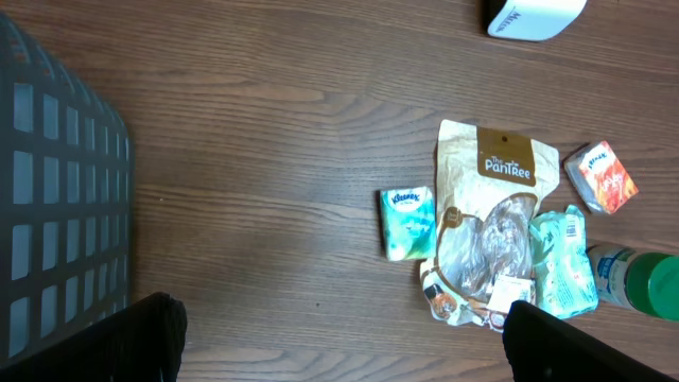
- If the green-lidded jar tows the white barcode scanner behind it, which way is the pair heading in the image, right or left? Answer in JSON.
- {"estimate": "right"}
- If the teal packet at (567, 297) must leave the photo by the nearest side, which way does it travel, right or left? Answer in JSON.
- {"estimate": "right"}
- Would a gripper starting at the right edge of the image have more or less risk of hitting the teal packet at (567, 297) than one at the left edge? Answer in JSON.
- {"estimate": "more"}
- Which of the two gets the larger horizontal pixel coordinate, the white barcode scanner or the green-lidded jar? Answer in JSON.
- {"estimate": "the green-lidded jar"}
